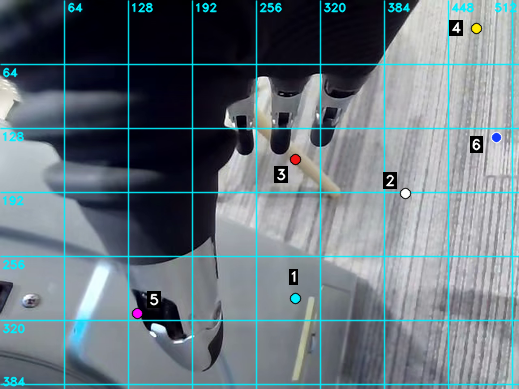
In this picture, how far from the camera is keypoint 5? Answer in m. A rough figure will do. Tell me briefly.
About 0.16 meters.
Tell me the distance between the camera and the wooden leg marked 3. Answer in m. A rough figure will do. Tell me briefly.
About 0.40 meters from the camera.
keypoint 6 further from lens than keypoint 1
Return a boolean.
true
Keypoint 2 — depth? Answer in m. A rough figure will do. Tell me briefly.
Looks like 0.40 meters.
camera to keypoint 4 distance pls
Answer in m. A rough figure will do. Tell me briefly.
Looks like 0.41 meters.
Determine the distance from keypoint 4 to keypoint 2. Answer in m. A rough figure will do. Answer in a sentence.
That's roughly 0.32 meters.
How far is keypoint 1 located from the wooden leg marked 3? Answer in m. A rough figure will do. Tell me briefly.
Around 0.22 meters, point to point.
